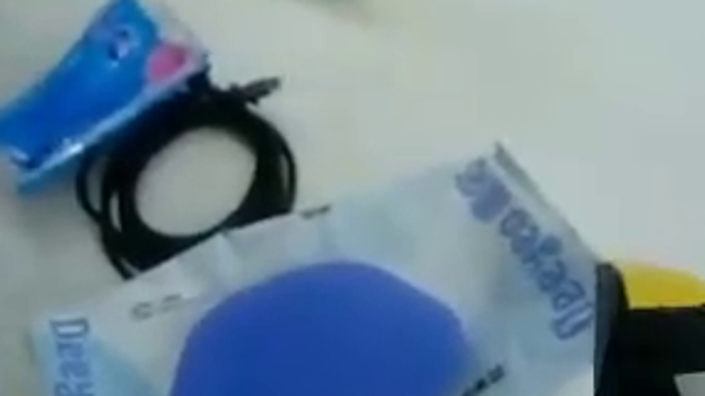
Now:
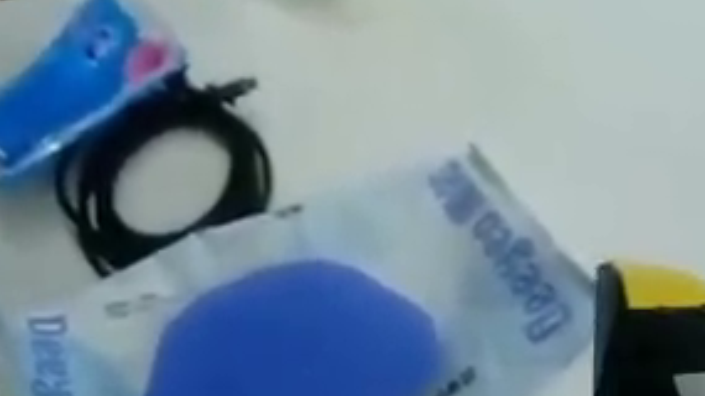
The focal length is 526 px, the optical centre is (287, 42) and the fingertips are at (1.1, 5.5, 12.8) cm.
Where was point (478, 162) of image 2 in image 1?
[504, 160]
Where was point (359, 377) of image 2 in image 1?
[385, 376]
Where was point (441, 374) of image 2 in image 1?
[468, 372]
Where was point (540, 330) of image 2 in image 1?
[568, 327]
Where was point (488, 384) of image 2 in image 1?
[517, 382]
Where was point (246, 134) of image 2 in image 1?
[270, 135]
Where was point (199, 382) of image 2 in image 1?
[224, 383]
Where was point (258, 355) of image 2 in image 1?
[285, 355]
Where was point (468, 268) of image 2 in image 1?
[496, 266]
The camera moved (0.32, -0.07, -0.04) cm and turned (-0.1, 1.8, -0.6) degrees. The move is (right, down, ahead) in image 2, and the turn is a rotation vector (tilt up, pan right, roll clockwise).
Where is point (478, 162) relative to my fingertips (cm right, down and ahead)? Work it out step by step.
Match in image 1: (504, 160)
Lens distortion: too large to triangulate
Depth: about 20.0 cm
Right of the camera: about 7.8 cm
Down from the camera: about 4.9 cm
From the fingertips = (right, down, depth) - fingertips = (7.8, 4.9, 20.0) - (1.1, 5.5, 12.8) = (6.7, -0.6, 7.2) cm
Would closing now pinch that exact spot? no
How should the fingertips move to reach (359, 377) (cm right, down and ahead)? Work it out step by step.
Match in image 1: (385, 376)
Lens distortion: too large to triangulate
Depth: about 15.0 cm
Right of the camera: about 2.4 cm
Down from the camera: about 11.3 cm
From the fingertips = (right, down, depth) - fingertips = (2.4, 11.3, 15.0) - (1.1, 5.5, 12.8) = (1.3, 5.8, 2.2) cm
Would closing now pinch that exact spot? no
